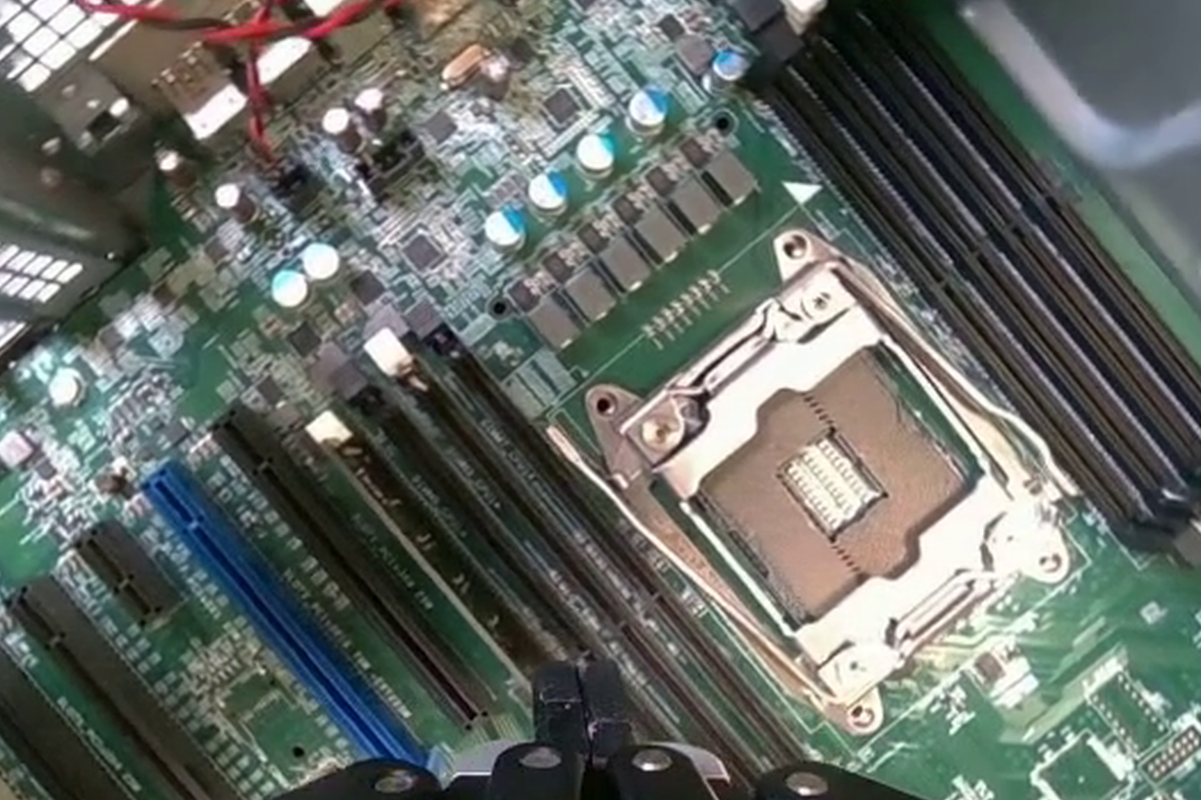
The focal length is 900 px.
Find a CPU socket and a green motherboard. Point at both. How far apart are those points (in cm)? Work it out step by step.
CPU socket: at (847, 494), depth ≈ 20.5 cm
Green motherboard: at (1067, 716), depth ≈ 20.7 cm
Gap across the image ≈ 7.3 cm
Depth gap = 20.7 - 20.5 = 0.2 cm
Total distance = √(gap across the image² + depth gap²) = √(7.3² + 0.2²) = 7.3 cm
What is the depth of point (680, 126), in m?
0.20
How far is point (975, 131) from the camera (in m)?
0.20
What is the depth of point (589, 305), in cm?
19.9
